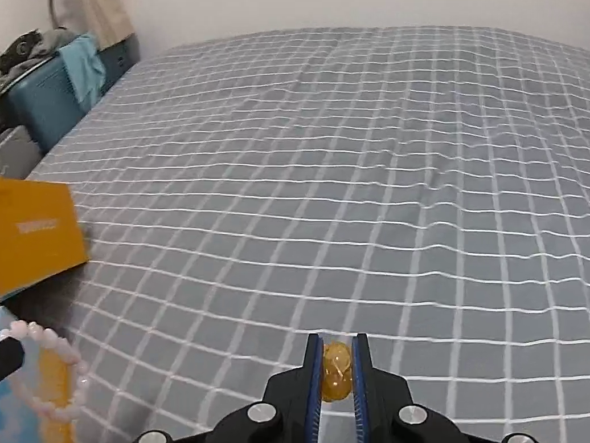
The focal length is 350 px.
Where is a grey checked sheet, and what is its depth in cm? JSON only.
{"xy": [459, 195], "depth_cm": 42.4}
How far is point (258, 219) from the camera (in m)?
0.42
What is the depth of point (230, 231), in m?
0.41
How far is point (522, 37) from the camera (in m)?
0.68
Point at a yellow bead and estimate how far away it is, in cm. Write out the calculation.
Location: (336, 357)
Edge pixels: (336, 341), (336, 400)
Apparent span = 400 - 341 = 59 px
Physical span ~ 2.0 cm
Depth = focal length * physical span / apparent span = 350 * 2.0 / 59 = 11.9 cm
